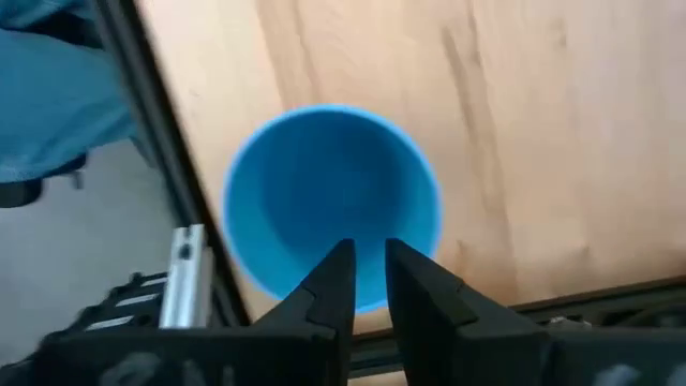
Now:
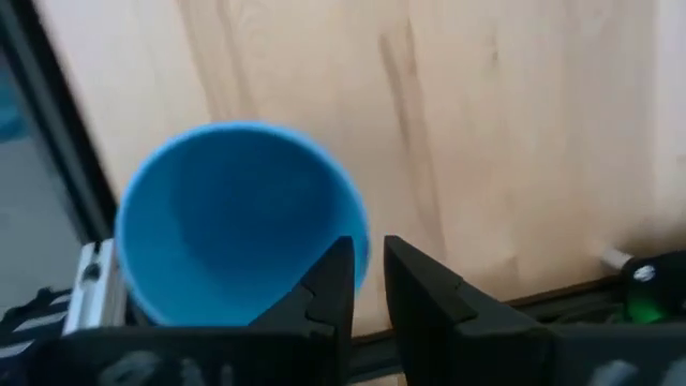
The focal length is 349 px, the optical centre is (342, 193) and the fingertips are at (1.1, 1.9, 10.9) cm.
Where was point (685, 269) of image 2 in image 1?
out of view
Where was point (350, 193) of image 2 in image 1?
[424, 183]
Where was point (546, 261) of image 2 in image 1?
[622, 252]
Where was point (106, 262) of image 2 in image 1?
[196, 243]
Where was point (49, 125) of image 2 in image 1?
[151, 120]
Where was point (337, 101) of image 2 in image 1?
[402, 94]
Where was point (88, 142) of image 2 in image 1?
[179, 133]
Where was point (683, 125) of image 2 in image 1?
out of view
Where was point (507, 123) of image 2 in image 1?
[577, 112]
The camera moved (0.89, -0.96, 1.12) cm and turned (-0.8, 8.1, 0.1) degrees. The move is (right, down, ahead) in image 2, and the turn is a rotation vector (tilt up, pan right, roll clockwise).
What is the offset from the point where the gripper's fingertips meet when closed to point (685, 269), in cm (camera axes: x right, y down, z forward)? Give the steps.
Same point in image 1: out of view, so can't triangulate
Estimated depth ~ 20.7 cm
Right of the camera ~ 20.6 cm
Down from the camera ~ 4.5 cm
From the fingertips = (right, down, depth) - fingertips = (20.6, 4.5, 20.7) - (1.1, 1.9, 10.9) = (19.5, 2.6, 9.8) cm
Is that point where the fingertips would close? no
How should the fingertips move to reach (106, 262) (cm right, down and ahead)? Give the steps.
Same point in image 1: (196, 243)
Lens distortion: small
Without the rotation = (196, 243) rotated by (0.8, -8.1, -0.1) degrees = (134, 242)
Shift in x = 134 - 106 = 28 px
Pixels from centre = 134 - 342 = -208 px
Depth = (focal length * move right - pixels from centre * move ahead) / shift = (349 * 0.89 - (-208) * 1.12) / 28 = (310.61 - (-232.96)) / 28 = 543.57 / 28 = 19.4 cm
Right of the camera ~ -13.3 cm
Down from the camera ~ 3.8 cm
From the fingertips = (right, down, depth) - fingertips = (-13.3, 3.8, 19.4) - (1.1, 1.9, 10.9) = (-14.4, 1.9, 8.5) cm
Is that point where the fingertips would close? no
